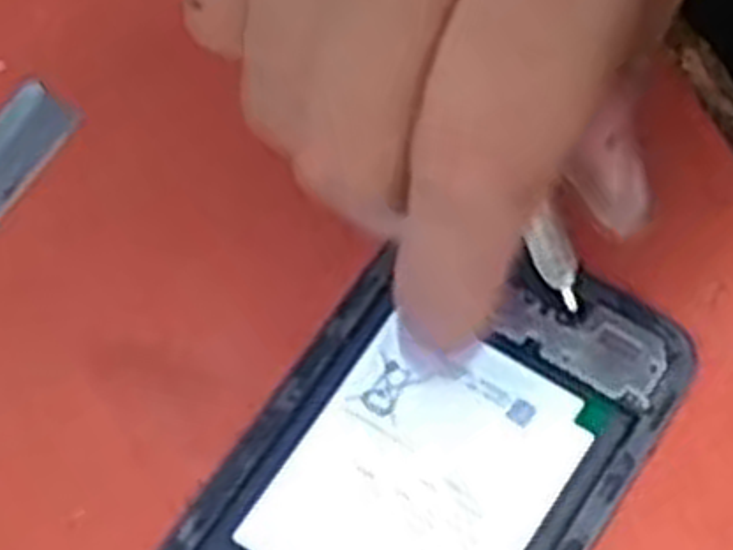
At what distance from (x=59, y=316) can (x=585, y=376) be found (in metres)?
0.124

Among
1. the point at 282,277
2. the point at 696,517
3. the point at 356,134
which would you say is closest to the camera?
the point at 356,134

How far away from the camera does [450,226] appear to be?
0.209 meters

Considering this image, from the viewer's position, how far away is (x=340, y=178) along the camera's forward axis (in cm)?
22.0

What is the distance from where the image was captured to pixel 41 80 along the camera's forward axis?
1.173 feet

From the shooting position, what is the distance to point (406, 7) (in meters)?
0.202

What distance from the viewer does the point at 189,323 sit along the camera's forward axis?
1.079 ft

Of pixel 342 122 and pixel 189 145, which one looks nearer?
pixel 342 122

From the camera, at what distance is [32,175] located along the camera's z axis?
1.149ft

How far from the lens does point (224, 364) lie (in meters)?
0.323

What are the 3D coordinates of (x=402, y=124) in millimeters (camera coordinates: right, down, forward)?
(6, -23, 209)

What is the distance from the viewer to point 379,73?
0.688ft

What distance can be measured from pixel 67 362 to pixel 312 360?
59 millimetres

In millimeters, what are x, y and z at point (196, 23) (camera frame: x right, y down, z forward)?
(-28, -43, 238)

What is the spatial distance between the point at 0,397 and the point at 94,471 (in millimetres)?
30

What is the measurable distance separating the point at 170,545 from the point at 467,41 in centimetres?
14.9

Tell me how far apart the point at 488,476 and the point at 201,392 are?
68 mm

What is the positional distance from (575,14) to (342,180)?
0.048m

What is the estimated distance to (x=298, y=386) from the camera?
1.025ft

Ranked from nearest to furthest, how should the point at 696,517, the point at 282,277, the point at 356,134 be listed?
1. the point at 356,134
2. the point at 696,517
3. the point at 282,277

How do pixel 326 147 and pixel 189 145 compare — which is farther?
pixel 189 145

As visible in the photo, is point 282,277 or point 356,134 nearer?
point 356,134

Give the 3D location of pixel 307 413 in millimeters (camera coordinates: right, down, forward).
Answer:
(-12, 30, 309)
